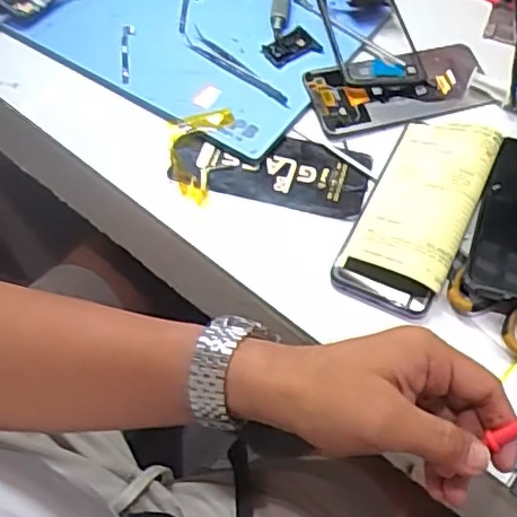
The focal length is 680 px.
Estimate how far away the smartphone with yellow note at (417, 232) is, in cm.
50.8
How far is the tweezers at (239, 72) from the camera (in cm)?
57.8
